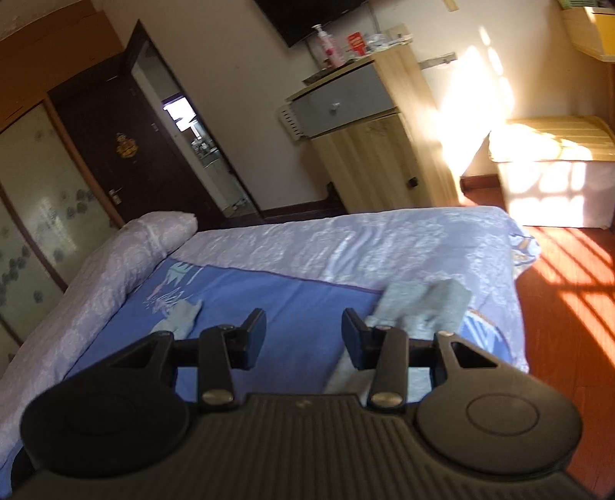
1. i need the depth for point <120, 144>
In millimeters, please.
Looks like 1965 mm.
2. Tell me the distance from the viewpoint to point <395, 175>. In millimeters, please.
Roughly 905 mm from the viewpoint.
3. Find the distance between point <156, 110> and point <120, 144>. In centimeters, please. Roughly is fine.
Best guess: 51 cm.
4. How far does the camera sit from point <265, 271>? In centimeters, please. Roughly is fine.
Maybe 47 cm.
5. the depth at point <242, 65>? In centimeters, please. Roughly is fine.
Its depth is about 133 cm.
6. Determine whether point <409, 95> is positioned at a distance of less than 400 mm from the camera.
nope
